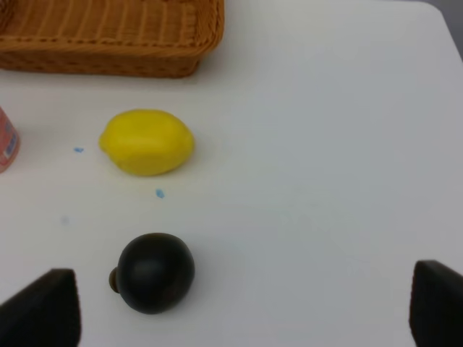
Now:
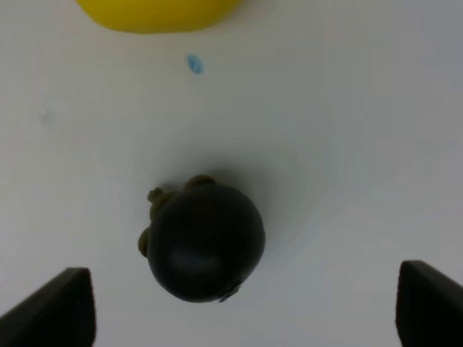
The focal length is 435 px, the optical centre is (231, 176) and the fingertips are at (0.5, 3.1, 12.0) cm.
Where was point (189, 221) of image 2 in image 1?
[145, 246]
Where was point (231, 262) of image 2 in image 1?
[170, 270]
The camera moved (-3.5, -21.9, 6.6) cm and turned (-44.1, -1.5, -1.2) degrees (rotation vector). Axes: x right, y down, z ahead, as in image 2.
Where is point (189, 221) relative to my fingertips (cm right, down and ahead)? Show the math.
In image 1: (145, 246)
Lens distortion: small
With the camera's turn undone = (145, 246) rotated by (44.1, 1.5, 1.2) degrees = (143, -130)
Parallax in y = -130 − 221 = -351 px
Pixels from centre = -130 − 176 = -306 px
Depth = (focal length × move down − pixels from centre × move ahead) / parallax = (435 × (-21.9) − (-306) × 6.6) / (-351) = (-9526.5 − (-2019.6)) / (-351) = -7506.9 / (-351) = 21.4 cm
Right of the camera = (x − centre x) × depth / focal length = (189 − 231) × 21.4 / 435 = -2.1 cm
Down from the camera = (y − centre y) × depth / focal length = (221 − 176) × 21.4 / 435 = 2.2 cm
Offset = (right, down, depth) − fingertips = (-2.1, 2.2, 21.4) − (0.5, 3.1, 12.0) = (-2.6, -0.9, 9.4) cm
Is that point where the fingertips would close? no
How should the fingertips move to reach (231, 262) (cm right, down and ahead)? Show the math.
In image 1: (170, 270)
Lens distortion: small
With the camera's turn undone = (170, 270) rotated by (44.1, 1.5, 1.2) degrees = (176, -96)
Parallax in y = -96 − 262 = -358 px
Pixels from centre = -96 − 176 = -272 px
Depth = (focal length × move down − pixels from centre × move ahead) / parallax = (435 × (-21.9) − (-272) × 6.6) / (-358) = (-9526.5 − (-1795.2)) / (-358) = -7731.3 / (-358) = 21.6 cm
Right of the camera = (x − centre x) × depth / focal length = (231 − 231) × 21.6 / 435 = 0.0 cm
Down from the camera = (y − centre y) × depth / focal length = (262 − 176) × 21.6 / 435 = 4.3 cm
Offset = (right, down, depth) − fingertips = (0.0, 4.3, 21.6) − (0.5, 3.1, 12.0) = (-0.5, 1.2, 9.6) cm
Is that point where the fingertips would close? no
